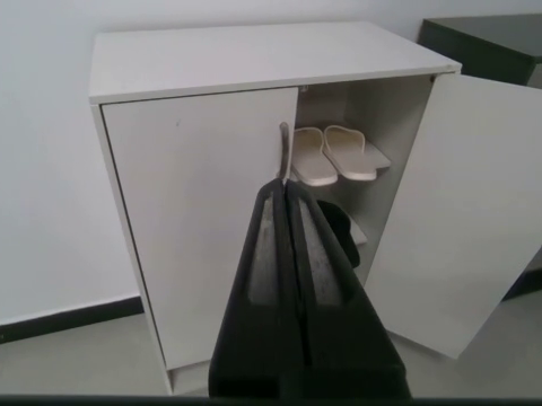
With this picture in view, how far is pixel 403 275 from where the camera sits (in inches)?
33.55

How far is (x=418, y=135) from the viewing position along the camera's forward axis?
655mm

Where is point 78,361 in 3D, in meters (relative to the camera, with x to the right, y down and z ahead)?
(-0.533, 0.438, 0.989)

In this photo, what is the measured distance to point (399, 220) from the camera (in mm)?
769

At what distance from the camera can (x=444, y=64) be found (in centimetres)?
56.7

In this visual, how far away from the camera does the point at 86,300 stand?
40.11 inches

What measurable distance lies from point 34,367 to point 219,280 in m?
0.679

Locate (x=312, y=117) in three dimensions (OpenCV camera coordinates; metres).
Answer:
(0.098, -0.207, 0.907)

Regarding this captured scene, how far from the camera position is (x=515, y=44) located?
2.278ft

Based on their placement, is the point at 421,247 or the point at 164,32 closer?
the point at 164,32

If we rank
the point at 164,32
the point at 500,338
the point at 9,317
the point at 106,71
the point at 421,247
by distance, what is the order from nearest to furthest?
1. the point at 106,71
2. the point at 164,32
3. the point at 421,247
4. the point at 9,317
5. the point at 500,338

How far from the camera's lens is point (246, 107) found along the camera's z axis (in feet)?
1.629

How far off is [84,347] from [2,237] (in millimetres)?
395

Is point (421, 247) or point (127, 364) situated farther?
point (127, 364)

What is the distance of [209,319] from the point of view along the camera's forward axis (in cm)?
76.9

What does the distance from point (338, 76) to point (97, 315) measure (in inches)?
37.28

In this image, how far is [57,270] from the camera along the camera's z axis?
36.47 inches

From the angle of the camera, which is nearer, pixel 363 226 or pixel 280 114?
pixel 280 114

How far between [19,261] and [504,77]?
1.113 metres

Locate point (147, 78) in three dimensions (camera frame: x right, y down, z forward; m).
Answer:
(-0.156, -0.157, 0.459)

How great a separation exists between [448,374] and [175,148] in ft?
3.548

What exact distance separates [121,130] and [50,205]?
1.591ft

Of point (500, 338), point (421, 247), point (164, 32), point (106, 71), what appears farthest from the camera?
point (500, 338)
